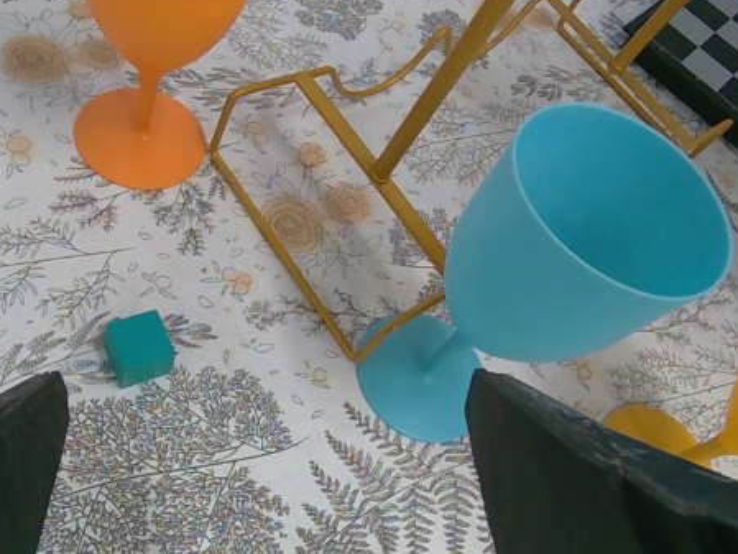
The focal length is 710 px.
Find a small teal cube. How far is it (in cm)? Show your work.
Position in the image: (142, 349)
Opposite edges: (130, 317), (150, 378)
Size in pixels = sqrt((150 - 130)^2 + (378 - 317)^2) = 64 px
Real size ≈ 3.0 cm
Depth = focal length * real size / size in pixels = 710 * 3.0 / 64 = 33.3 cm
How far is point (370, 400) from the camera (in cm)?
36.6
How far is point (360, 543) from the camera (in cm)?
33.1
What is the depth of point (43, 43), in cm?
42.7
